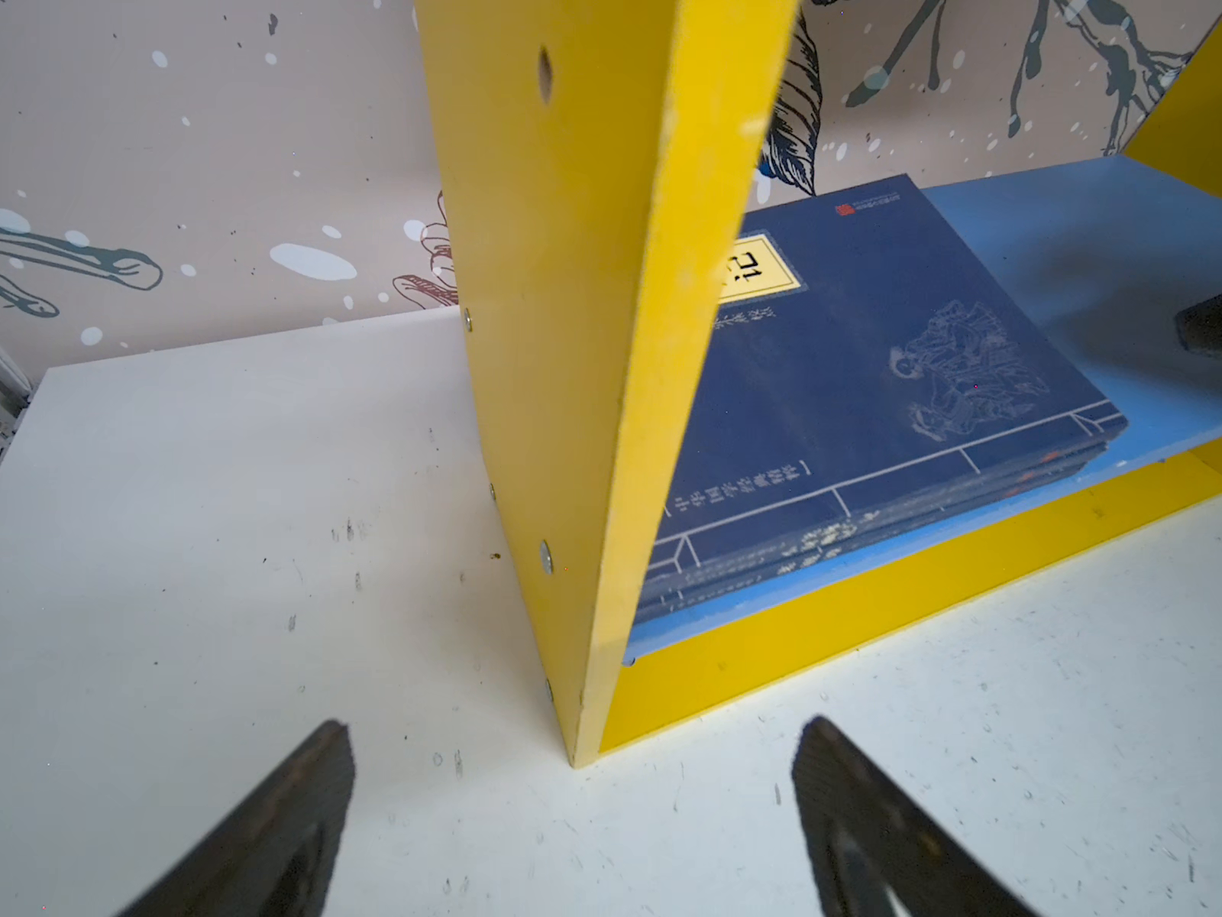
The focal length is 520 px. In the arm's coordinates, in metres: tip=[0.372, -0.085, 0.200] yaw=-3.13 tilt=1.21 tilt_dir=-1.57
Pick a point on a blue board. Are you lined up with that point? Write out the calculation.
Blue board: pixel (1106, 246)
Where the gripper would land if lowered vertically: (559, 872)
Gap right in the picture ≈ 0.318 m
Gap up in the picture ≈ 0.254 m
Picture right, in the arm's axes = (cos(yaw), sin(yaw)) = (cos(-3.13), sin(-3.13)) = (-1.000, -0.012)
Picture up, in the arm's axes = (-sin(yaw), cos(yaw)) = (0.012, -1.000)
Move = gap right × picture right + gap up × picture up = 0.318 × (-1.000, -0.012) + 0.254 × (0.012, -1.000) = (-0.315, -0.258) m
Target = tip + move = (0.372, -0.085) + (-0.315, -0.258) = (0.057, -0.343) m
Distance to move = √((-0.315)² + (-0.258)²) = 0.407 m
Lined up (within 0.02 m)? 0.407 ≥ 0.02, so no
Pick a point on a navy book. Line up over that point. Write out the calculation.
Navy book: pixel (887, 403)
Where the gripper would land if lowered vertically: (559, 872)
Gap right in the picture ≈ 0.109 m
Gap up in the picture ≈ 0.100 m
Picture right, in the arm's axes = (cos(yaw), sin(yaw)) = (cos(-3.13), sin(-3.13)) = (-1.000, -0.012)
Picture up, in the arm's axes = (-sin(yaw), cos(yaw)) = (0.012, -1.000)
Move = gap right × picture right + gap up × picture up = 0.109 × (-1.000, -0.012) + 0.100 × (0.012, -1.000) = (-0.108, -0.101) m
Target = tip + move = (0.372, -0.085) + (-0.108, -0.101) = (0.264, -0.186) m
Distance to move = √((-0.108)² + (-0.101)²) = 0.148 m
Lined up already (within 0.02 m)? 0.148 ≥ 0.02, so no
